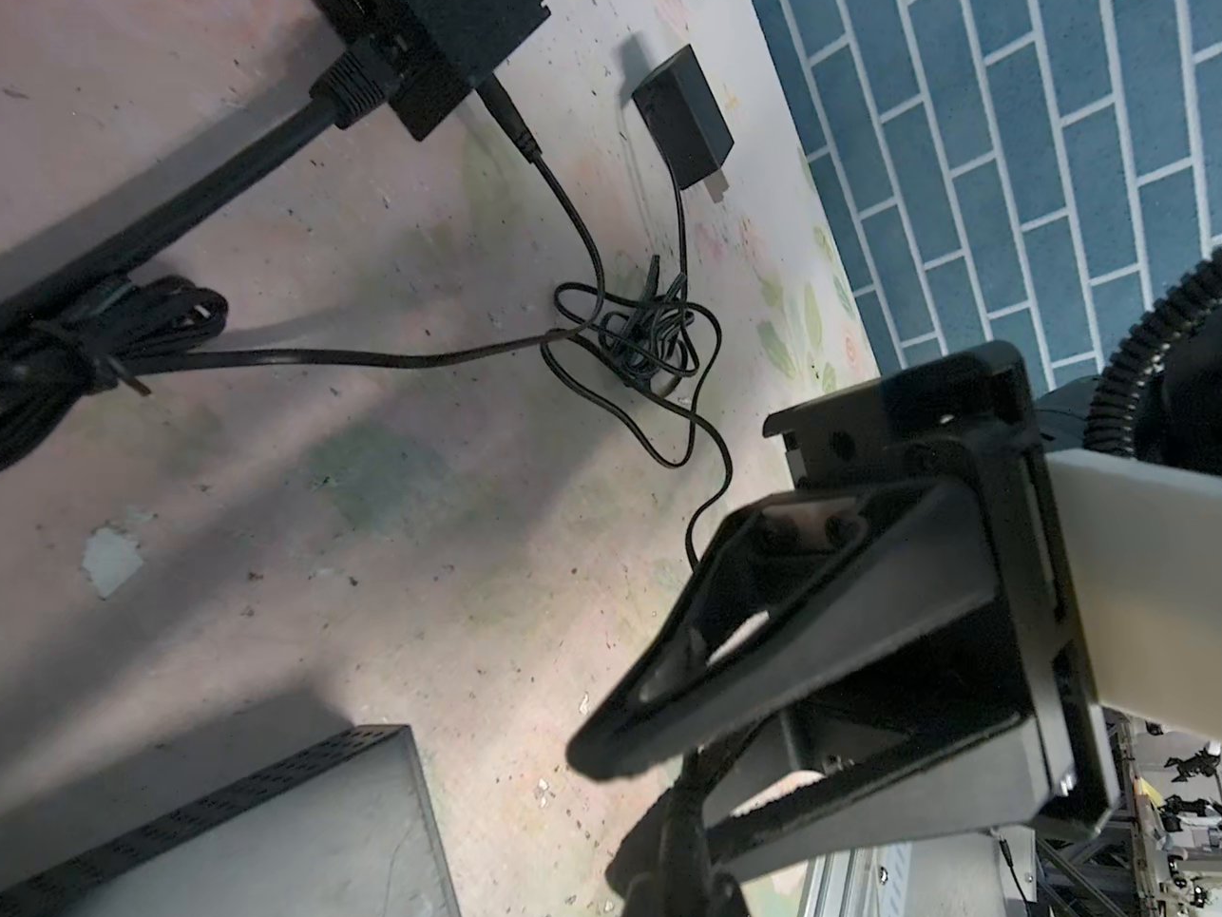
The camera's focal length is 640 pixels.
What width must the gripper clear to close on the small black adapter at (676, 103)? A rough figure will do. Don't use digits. four centimetres
